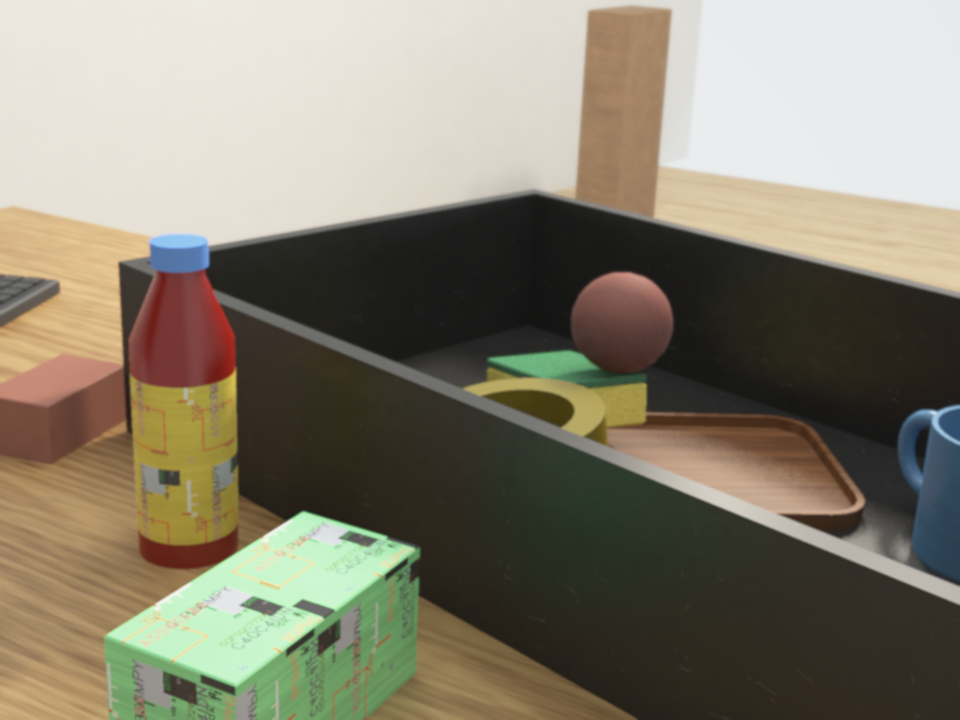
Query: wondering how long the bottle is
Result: 183 mm
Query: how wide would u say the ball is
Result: 65 mm
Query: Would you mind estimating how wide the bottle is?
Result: 54 mm
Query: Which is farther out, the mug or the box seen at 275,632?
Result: The mug
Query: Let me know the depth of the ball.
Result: 845 mm
